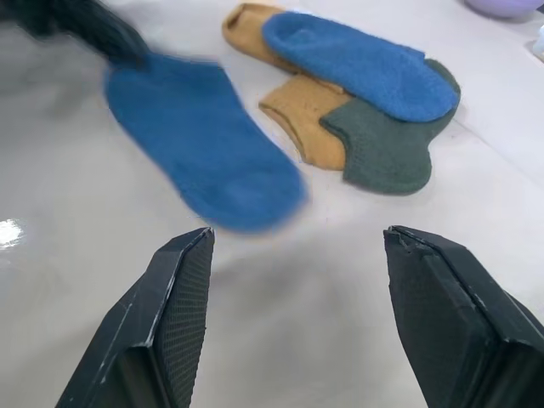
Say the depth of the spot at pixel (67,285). 0.158m.
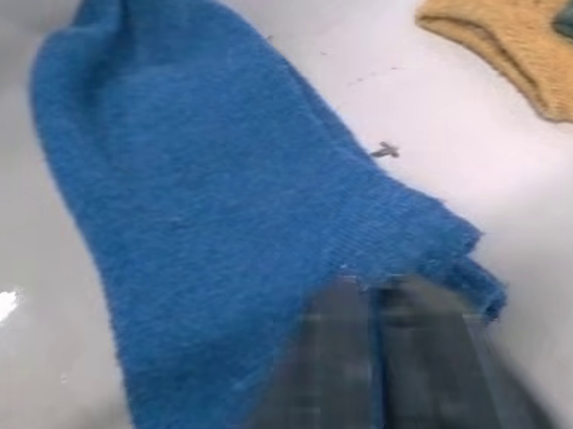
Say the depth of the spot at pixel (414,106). 0.192m.
